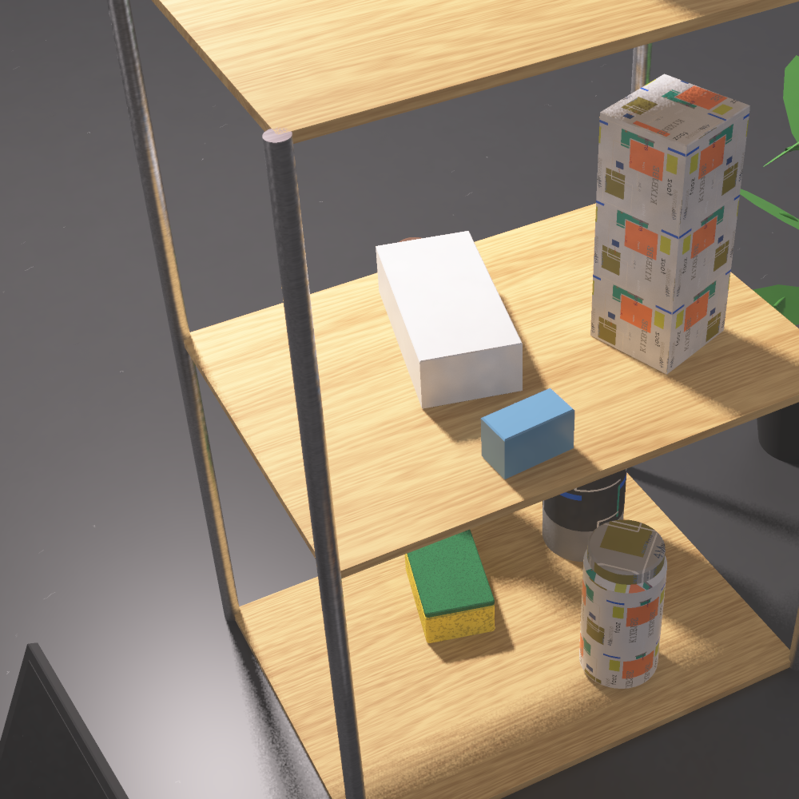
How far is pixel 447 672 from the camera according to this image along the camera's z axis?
1.25 metres

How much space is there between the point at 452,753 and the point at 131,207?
96.4 cm

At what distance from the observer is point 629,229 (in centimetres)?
100.5

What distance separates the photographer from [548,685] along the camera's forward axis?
1.24 metres

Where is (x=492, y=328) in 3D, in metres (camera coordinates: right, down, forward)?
(0.067, -0.051, 1.031)

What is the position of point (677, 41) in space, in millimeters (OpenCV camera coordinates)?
(419, -539, 2163)

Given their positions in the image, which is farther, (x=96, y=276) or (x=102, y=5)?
(x=102, y=5)

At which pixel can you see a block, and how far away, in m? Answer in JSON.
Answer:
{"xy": [527, 433], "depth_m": 0.959}

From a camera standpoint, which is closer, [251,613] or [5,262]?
[251,613]

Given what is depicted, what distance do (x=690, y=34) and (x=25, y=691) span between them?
5.053 ft

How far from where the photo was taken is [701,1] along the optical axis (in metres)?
0.80

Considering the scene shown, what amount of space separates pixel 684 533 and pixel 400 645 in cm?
30.3

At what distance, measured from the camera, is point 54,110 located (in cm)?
209.4

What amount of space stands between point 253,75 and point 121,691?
680mm

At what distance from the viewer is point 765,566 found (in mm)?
1338

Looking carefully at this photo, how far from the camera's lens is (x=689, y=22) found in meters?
0.79

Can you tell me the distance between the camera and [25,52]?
224.6 cm

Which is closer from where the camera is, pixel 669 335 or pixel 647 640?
pixel 669 335
